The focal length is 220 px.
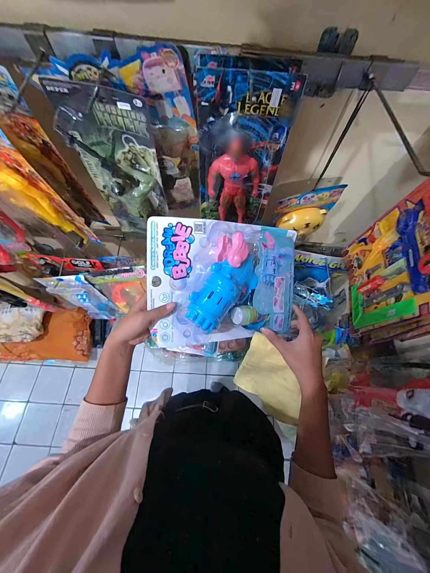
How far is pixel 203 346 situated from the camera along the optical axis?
1.260 meters

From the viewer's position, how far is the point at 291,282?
0.443 metres

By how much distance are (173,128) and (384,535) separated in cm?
79.2

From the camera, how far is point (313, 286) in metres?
0.842

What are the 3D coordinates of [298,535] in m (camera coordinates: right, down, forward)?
(0.074, 0.222, 0.199)

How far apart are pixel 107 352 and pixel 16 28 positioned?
0.496 m

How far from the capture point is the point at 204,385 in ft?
4.332

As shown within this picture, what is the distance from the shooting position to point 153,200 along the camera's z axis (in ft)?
1.631

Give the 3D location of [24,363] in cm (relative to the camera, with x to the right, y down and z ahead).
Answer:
(-110.2, 44.5, 129.4)

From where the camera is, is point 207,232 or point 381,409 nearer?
point 207,232

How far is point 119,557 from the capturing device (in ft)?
0.529

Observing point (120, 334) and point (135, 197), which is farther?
point (135, 197)

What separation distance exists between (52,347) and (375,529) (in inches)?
58.96

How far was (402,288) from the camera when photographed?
0.436m

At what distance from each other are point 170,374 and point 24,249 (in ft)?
3.065

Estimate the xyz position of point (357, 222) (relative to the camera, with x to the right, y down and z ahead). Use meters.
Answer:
(0.462, -0.208, 0.725)

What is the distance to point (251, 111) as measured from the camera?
330mm

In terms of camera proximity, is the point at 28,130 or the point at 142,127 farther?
the point at 28,130

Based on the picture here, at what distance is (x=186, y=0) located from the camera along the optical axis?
340 millimetres

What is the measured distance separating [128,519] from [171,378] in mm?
1197

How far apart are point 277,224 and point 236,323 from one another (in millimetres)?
356

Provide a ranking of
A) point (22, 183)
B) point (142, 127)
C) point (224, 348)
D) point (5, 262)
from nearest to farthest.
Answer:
point (142, 127)
point (22, 183)
point (5, 262)
point (224, 348)

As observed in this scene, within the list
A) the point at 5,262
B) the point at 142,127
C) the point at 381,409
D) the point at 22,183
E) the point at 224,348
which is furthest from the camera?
the point at 224,348
